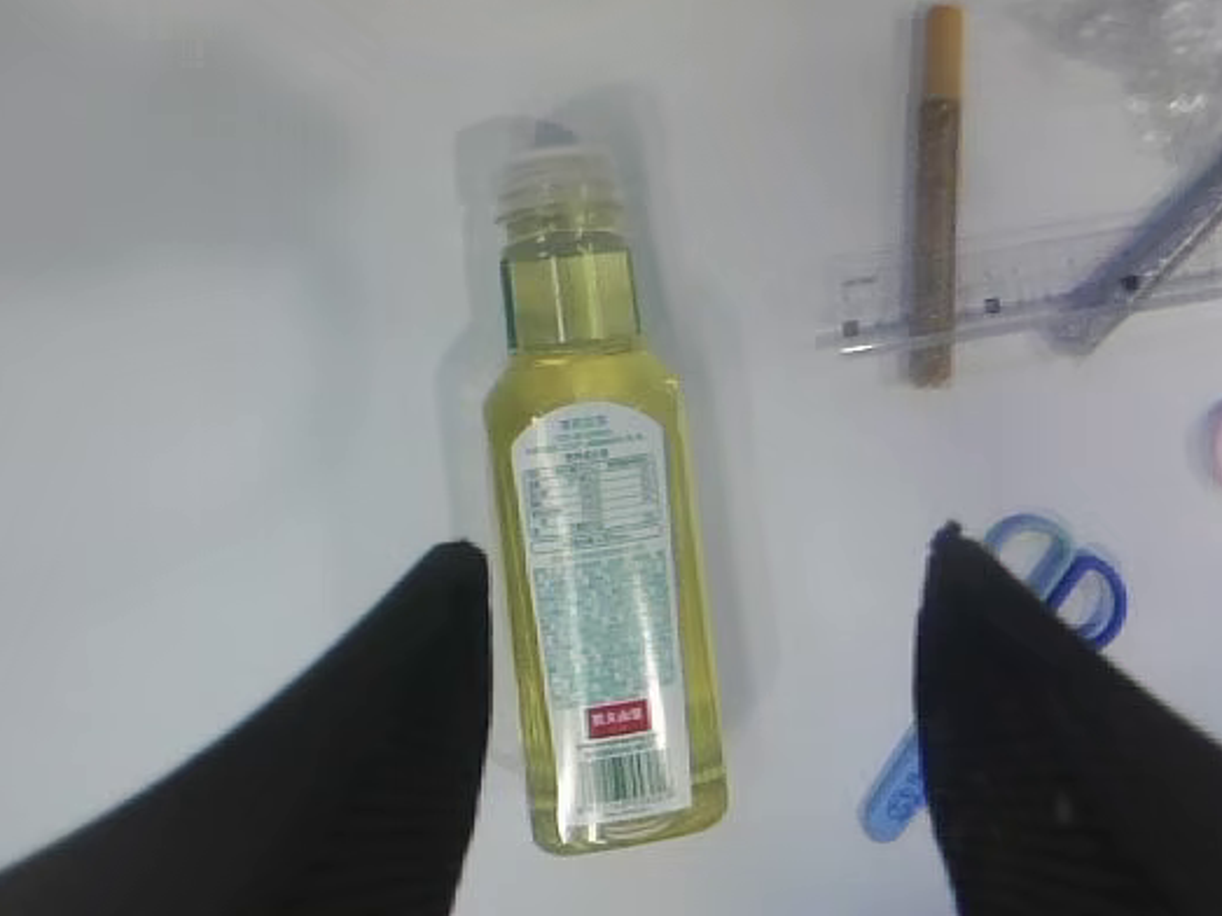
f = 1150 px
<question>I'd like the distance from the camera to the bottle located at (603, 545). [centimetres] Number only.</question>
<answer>32.4</answer>
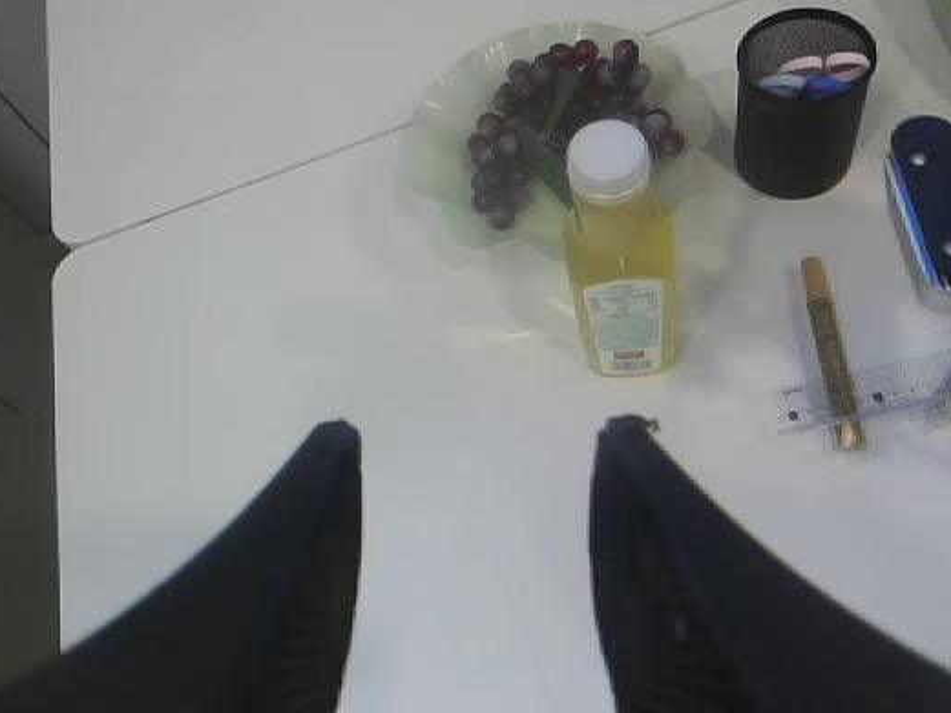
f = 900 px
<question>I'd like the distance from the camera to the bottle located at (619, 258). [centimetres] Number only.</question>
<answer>47.3</answer>
